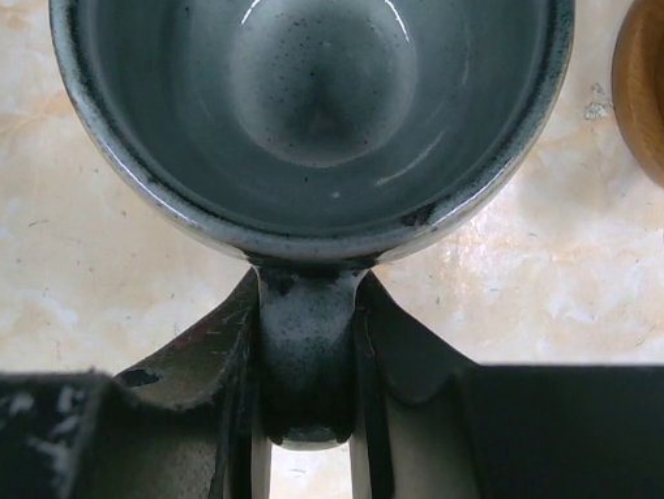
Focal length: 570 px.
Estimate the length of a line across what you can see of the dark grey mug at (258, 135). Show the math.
True size ≈ 6.7 cm
Edges: (91, 135), (536, 135)
Apparent size = 536 - 91 = 445 px
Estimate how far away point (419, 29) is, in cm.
12.4
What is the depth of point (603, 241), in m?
0.194
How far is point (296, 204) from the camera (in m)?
0.116
